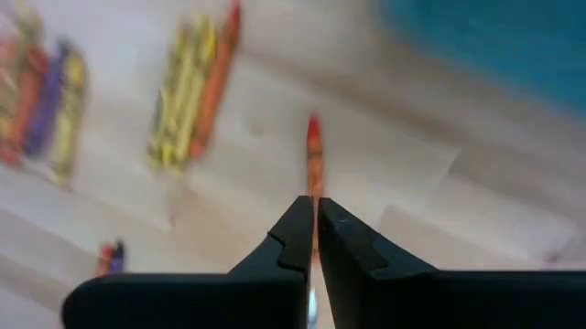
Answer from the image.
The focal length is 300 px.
- Guess how far the orange-red crayon at pixel <314, 151> is from the lens. Answer in a sentence.
- It's roughly 17.6 centimeters from the lens.
- How far apart, point to point, are the spot at <222, 225> and the orange-red crayon at pixel <314, 151>? Tell me briefly.
- Looks like 8.2 centimeters.
- depth from camera for the spot at <385, 24>
Tell me briefly.
- Around 15.2 centimeters.
- Please compare the spot at <448, 226> and the spot at <568, 67> and say which is nearer to the camera. Answer in a sentence.
- Pretty sure it's the spot at <568, 67>.
- Hey, which is nearer the camera, the spot at <283, 64> or the spot at <222, 225>? Answer in a sentence.
- It looks like the spot at <283, 64> is nearer.
- Determine whether the spot at <443, 51> is positioned at a distance of less than 9.1 centimeters from the camera.
- no
- What's the camera depth reading for the spot at <467, 170>? Tell me briefly.
- Roughly 16.3 centimeters from the viewpoint.
